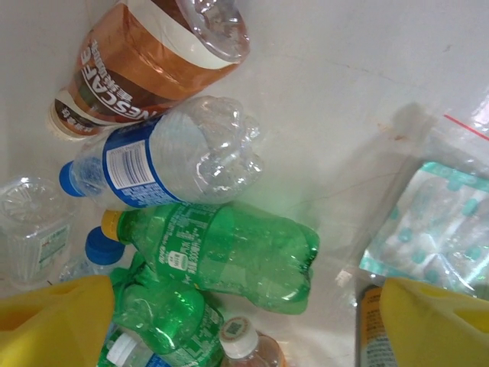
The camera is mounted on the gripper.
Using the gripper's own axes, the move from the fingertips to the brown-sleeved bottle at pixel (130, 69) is 5.6 centimeters left, 5.7 centimeters up and 8.2 centimeters forward.
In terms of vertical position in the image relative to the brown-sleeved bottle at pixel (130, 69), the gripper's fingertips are further down.
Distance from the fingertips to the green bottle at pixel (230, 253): 9.4 centimeters.
